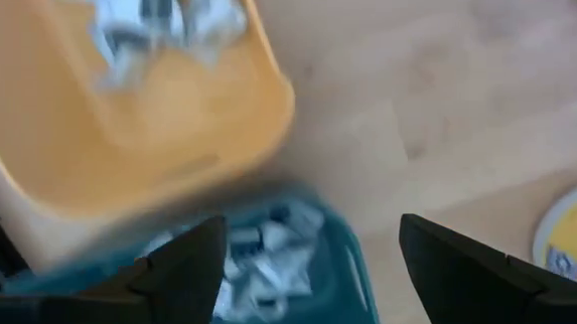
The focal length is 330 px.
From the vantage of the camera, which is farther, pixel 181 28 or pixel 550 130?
pixel 550 130

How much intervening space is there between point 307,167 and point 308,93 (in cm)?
5.4

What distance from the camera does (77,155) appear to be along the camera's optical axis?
191 millimetres

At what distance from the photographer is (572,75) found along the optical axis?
23.1cm

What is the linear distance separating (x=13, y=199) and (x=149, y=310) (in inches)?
10.10

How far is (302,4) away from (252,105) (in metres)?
0.07

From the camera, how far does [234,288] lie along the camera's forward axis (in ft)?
0.80

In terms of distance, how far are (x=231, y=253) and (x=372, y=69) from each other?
162 mm

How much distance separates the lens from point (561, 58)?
0.23 meters

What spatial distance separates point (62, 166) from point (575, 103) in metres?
0.34

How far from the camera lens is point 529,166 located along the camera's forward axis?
0.25 meters

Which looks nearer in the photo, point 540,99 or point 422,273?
point 422,273

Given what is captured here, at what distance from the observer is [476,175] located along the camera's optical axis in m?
0.25

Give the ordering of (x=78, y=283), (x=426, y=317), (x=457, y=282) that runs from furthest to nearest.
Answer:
(x=426, y=317)
(x=78, y=283)
(x=457, y=282)

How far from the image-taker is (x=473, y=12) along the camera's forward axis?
216mm

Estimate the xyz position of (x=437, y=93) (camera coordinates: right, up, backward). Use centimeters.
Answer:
(10.4, 4.8, -23.0)

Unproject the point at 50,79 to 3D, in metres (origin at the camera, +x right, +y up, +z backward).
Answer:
(-0.141, 0.049, -0.189)

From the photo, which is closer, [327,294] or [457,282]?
[457,282]

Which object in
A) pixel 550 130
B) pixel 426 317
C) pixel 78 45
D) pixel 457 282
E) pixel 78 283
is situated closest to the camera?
pixel 457 282

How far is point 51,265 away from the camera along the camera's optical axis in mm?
254

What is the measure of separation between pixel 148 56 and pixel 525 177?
286mm

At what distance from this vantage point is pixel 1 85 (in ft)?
0.52

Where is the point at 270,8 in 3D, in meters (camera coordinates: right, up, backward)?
(-0.012, 0.098, -0.209)
